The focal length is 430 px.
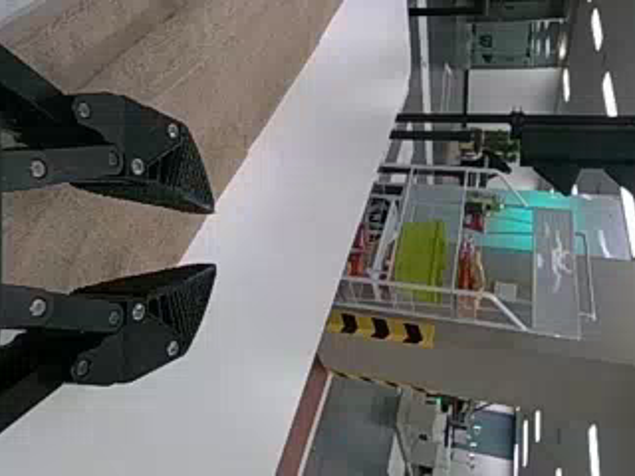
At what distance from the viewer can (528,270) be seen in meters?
2.42

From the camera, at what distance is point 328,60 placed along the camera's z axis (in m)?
0.61

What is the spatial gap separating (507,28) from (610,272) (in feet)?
32.43

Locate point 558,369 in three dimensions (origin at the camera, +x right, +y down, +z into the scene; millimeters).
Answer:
(1284, 705, 2167)

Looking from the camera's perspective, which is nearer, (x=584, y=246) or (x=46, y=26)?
(x=46, y=26)

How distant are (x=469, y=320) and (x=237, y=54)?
175.6 cm

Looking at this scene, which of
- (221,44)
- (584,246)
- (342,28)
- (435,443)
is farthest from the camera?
(435,443)

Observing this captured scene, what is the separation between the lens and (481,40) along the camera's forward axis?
10.39 metres

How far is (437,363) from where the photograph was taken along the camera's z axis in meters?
2.54

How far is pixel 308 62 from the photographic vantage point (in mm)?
552

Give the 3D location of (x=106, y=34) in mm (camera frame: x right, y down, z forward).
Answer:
(-125, -121, 268)

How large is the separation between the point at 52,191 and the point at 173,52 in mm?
134

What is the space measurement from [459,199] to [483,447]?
1082.5cm

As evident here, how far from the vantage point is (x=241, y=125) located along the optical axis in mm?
393

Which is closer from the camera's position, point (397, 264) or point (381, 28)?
point (381, 28)

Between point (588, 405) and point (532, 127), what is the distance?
1.65 m

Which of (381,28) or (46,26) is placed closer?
(46,26)

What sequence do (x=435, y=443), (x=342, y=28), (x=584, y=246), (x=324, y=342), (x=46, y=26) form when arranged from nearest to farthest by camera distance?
(x=46, y=26)
(x=342, y=28)
(x=584, y=246)
(x=324, y=342)
(x=435, y=443)

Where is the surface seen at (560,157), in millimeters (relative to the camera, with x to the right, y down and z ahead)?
(1264, -419, 2113)

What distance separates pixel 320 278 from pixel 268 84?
1.011 feet

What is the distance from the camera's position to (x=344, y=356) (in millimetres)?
2862

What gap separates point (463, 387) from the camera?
2681 millimetres

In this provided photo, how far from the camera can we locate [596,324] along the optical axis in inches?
82.86
